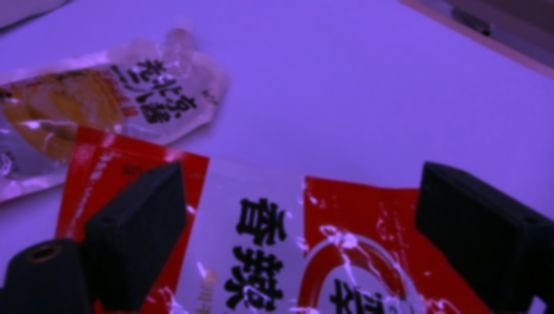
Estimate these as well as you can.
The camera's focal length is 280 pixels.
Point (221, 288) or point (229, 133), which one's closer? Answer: Point (221, 288)
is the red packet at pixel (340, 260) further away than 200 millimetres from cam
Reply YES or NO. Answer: NO
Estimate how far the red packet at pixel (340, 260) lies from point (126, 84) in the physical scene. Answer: Around 167 millimetres
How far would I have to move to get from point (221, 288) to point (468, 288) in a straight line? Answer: Around 122 millimetres
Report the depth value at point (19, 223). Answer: Around 130 millimetres
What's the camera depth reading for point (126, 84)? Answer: Around 180 millimetres
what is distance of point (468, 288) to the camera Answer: Around 141 millimetres
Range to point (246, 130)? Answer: Around 188 millimetres
